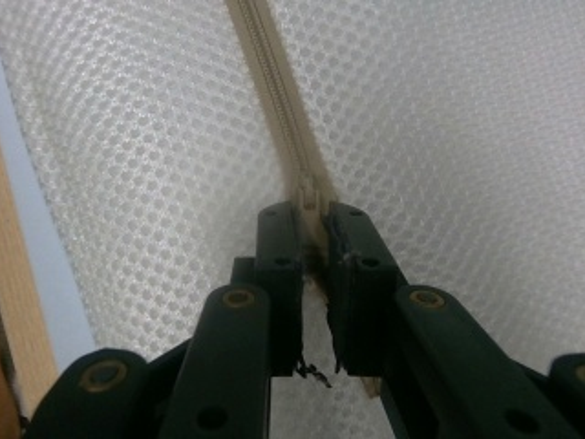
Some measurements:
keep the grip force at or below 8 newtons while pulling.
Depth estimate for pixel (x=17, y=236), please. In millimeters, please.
114 mm
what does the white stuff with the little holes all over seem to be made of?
it looks like a synthetic mesh fabric.
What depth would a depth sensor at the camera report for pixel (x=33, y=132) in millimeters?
123 mm
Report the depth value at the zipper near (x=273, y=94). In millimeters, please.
111 mm
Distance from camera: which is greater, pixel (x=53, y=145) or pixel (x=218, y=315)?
pixel (x=53, y=145)
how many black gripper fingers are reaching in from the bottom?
there are two black gripper fingers.
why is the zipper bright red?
it's not red, it's beige
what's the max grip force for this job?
8 newtons
